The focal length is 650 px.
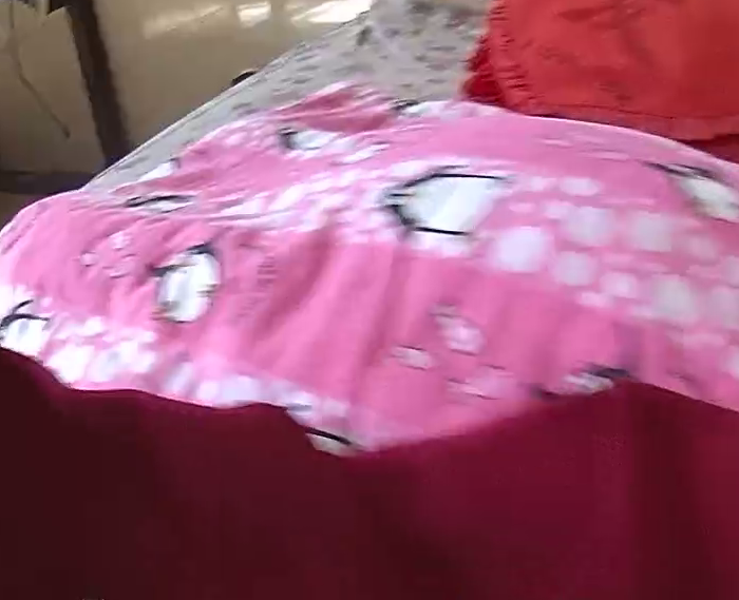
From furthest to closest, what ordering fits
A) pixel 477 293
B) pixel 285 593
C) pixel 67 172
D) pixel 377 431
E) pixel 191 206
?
1. pixel 67 172
2. pixel 191 206
3. pixel 477 293
4. pixel 377 431
5. pixel 285 593

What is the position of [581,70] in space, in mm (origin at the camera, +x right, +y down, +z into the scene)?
(190, -216, 548)

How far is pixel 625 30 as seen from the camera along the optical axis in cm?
52.8

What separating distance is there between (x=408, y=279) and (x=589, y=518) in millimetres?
123

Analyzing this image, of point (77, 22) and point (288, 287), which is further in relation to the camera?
point (77, 22)

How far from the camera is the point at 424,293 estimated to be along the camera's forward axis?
0.813 ft

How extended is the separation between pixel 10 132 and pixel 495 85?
1.816 meters

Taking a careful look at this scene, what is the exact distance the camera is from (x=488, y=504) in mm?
162

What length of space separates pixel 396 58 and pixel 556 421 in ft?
2.221

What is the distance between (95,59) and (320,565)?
1.703m

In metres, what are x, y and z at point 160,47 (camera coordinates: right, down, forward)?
(-0.492, -0.644, 1.474)

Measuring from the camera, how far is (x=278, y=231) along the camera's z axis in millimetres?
303

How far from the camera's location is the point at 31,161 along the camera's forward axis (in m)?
1.922

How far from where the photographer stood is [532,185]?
0.893ft

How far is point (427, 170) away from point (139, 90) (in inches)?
59.58

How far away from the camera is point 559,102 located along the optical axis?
0.560 m

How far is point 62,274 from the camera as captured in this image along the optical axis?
1.046ft

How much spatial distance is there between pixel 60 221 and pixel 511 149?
0.251 m

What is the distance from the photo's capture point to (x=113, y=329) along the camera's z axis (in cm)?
28.4

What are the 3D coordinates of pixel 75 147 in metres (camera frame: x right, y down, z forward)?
(-0.854, -0.492, 1.776)

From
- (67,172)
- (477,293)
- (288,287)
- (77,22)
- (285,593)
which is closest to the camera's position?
(285,593)

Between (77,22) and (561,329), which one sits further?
(77,22)
